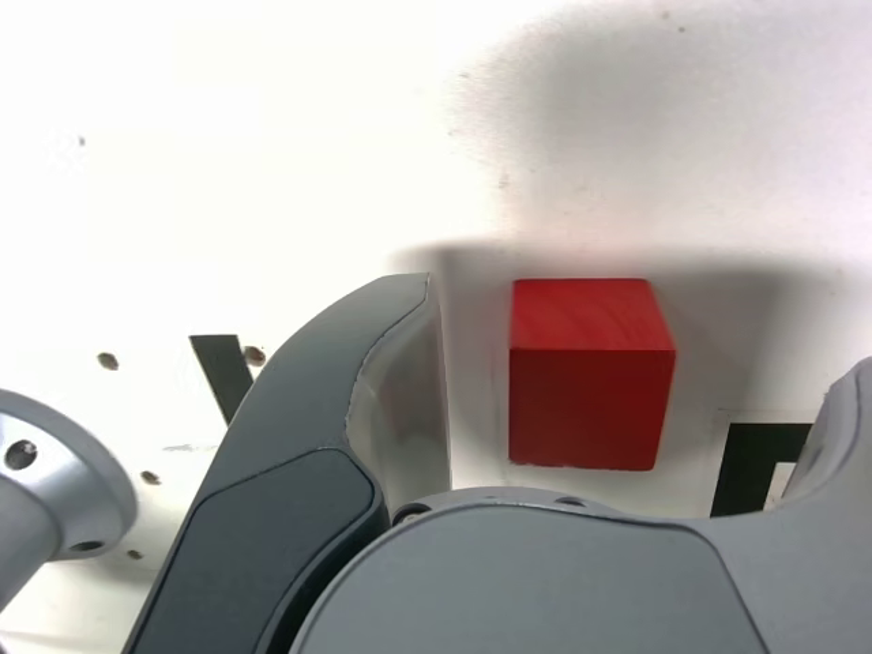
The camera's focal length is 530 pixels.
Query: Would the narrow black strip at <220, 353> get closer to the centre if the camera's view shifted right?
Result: no
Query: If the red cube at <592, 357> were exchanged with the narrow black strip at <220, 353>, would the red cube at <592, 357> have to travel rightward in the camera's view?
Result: no
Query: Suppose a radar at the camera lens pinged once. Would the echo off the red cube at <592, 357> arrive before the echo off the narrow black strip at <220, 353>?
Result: yes
